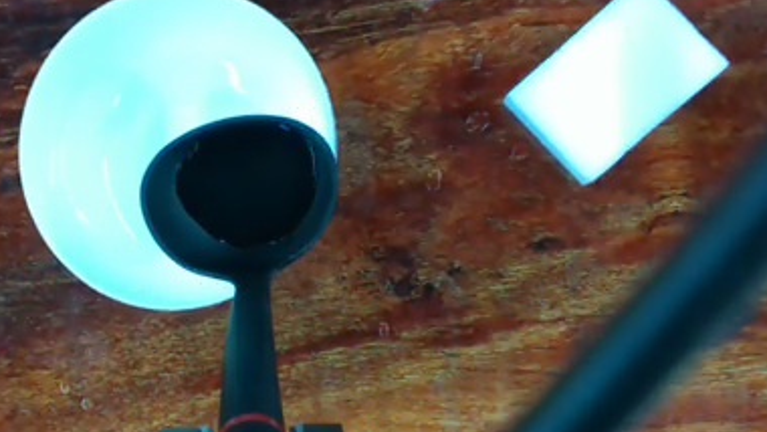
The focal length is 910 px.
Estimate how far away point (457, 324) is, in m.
0.564
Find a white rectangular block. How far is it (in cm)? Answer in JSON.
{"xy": [638, 61], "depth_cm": 52.1}
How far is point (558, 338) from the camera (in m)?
0.553
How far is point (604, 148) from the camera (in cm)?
52.4
